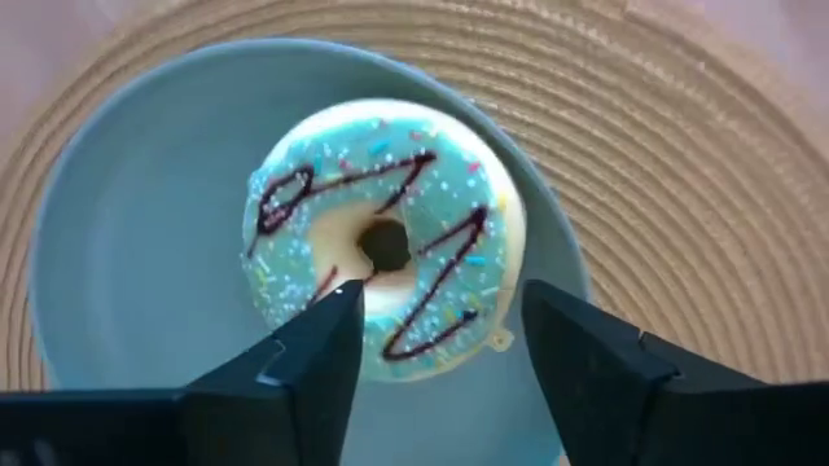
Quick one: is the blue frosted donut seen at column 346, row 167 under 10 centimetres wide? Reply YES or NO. YES
